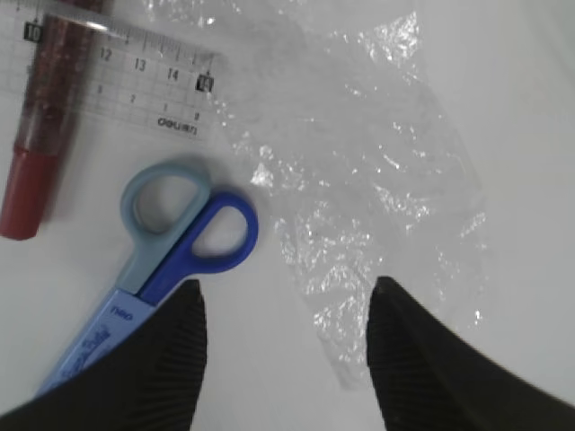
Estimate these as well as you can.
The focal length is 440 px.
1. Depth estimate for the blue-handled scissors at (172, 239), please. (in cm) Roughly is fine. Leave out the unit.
17
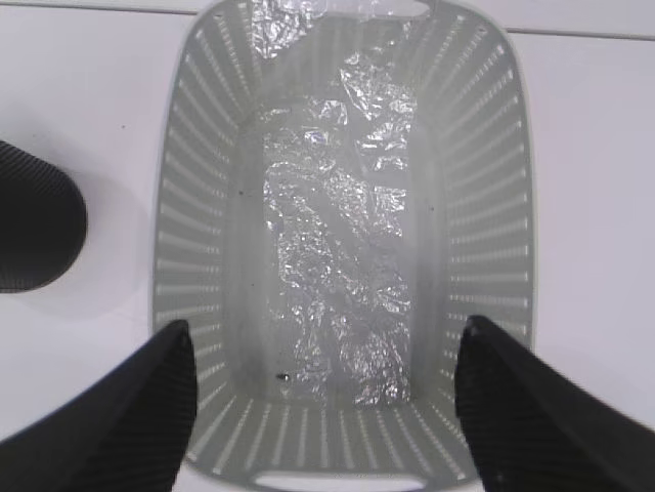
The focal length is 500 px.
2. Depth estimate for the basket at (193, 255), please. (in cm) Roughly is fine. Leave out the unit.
25
